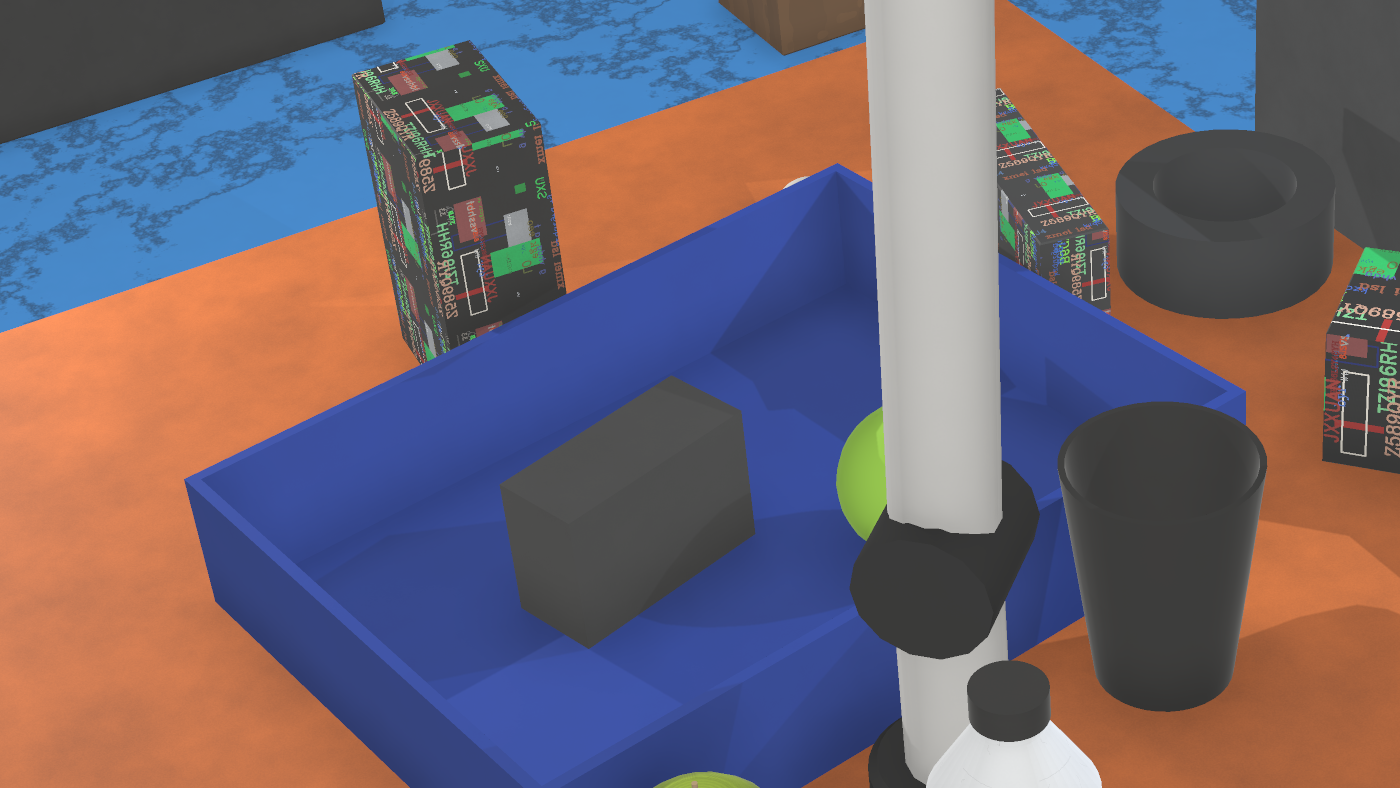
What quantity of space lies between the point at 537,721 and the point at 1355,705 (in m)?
0.364

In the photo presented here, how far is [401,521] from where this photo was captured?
55.98 inches

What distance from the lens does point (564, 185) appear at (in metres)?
1.682

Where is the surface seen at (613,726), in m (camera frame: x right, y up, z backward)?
(-0.039, -0.150, -1.280)

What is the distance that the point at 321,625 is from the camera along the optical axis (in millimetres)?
1270

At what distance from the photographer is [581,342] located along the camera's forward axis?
4.780 ft

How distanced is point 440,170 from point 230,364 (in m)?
0.228

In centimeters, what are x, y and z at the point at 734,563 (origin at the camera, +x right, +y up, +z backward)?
(1.7, -8.2, -136.7)

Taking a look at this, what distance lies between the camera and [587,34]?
3626 millimetres

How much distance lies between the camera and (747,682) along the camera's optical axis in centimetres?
118.8

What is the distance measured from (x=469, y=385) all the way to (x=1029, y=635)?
31.6 centimetres

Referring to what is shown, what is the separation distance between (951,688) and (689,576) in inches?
9.56

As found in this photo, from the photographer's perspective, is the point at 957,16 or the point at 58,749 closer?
the point at 957,16

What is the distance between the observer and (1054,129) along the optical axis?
1678 millimetres

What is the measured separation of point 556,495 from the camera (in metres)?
1.302

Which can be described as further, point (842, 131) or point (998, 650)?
point (842, 131)

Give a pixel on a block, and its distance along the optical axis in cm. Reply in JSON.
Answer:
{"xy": [629, 510], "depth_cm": 131.0}

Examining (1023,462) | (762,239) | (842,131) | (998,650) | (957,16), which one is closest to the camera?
(957,16)
